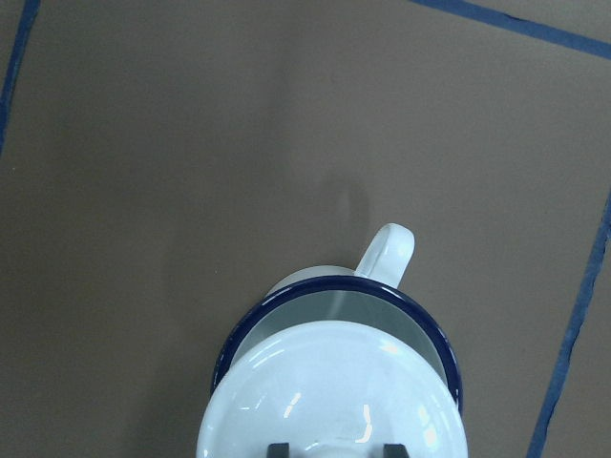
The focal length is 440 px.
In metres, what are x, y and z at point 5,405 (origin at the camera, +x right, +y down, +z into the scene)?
(-0.202, 0.117, 0.296)

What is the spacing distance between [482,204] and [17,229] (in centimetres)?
30.6

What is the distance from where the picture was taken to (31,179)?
0.290 meters

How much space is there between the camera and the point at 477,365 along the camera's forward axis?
29.4 centimetres

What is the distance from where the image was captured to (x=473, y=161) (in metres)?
0.289

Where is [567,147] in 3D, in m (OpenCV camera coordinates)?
(0.171, -0.055, 0.288)

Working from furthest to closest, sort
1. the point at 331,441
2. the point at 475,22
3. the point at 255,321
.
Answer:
the point at 475,22, the point at 255,321, the point at 331,441

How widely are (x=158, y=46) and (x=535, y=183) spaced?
0.260 m

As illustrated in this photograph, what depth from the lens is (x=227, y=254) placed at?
29.2 centimetres

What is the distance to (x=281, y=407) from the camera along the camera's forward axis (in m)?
0.155

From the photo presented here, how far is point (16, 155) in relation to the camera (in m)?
0.290

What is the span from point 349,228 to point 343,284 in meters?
0.101

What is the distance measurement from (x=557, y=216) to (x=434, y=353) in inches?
6.22

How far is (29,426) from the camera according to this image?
0.973ft

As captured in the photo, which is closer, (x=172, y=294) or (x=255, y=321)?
(x=255, y=321)

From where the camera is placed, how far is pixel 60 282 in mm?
293

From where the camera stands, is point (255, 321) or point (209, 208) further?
point (209, 208)

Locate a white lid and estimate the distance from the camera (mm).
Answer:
(334,386), 153 mm
